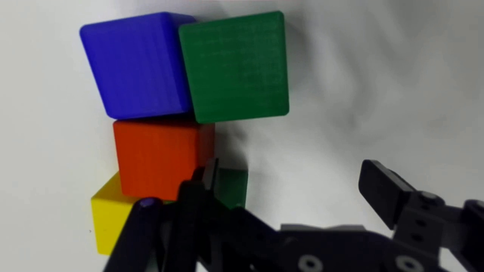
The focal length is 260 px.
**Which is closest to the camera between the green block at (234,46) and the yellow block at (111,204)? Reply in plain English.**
Between the green block at (234,46) and the yellow block at (111,204), the lens is nearest to the green block.

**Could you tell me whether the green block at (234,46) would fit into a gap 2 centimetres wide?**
no

